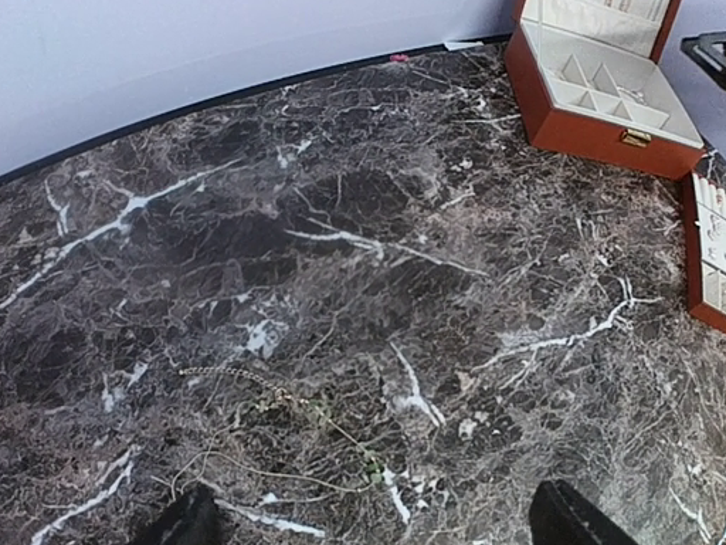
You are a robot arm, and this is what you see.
**Question:** What depth does the camera see the surface at <417, 102> at (centimetres)? No need to be exact.
**Answer:** About 50 centimeters.

**Question:** Which of these two is further from the camera: the surface at <275, 153>, the surface at <485, 532>?
**Answer:** The surface at <275, 153>, it's more distant.

**Question:** What's the range from the camera to the surface at <704, 392> (centimetres)? No need to be exact.
**Answer:** Approximately 37 centimeters.

**Question:** Where along the depth axis is the surface at <20, 278>, counting from the camera (centimetres)? No need to be exact.
**Answer:** Its depth is about 32 centimeters.

**Question:** Depth to the surface at <553, 317>, please. Give it in centimetres. No need to be exact.
**Answer:** The depth is 39 centimeters.

